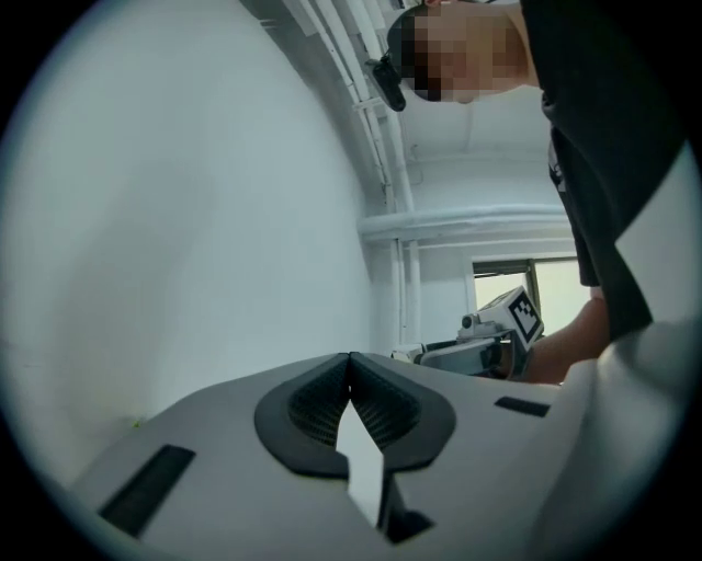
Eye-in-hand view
Does the spot at (221, 338) appear closer to the camera than the spot at (460, 171) in this picture?
Yes.

Does the spot at (218, 273) appear closer to the camera than the spot at (395, 156) in this picture?
Yes.

Does the spot at (382, 312) appear closer to the camera than the spot at (324, 299) in this picture?
No.

At what distance from the camera does the spot at (385, 322) appear, in metres?
Approximately 1.63 m.

I need the actual distance from the spot at (460, 171) to the spot at (218, 273), not the on-screen one. (Unit: metres)
Approximately 2.36 m.

dist the spot at (382, 312) to the spot at (221, 338), in metres?
Approximately 1.47 m.

How far is the spot at (395, 156) away from the spot at (385, 322), in metres?
Approximately 1.66 m.

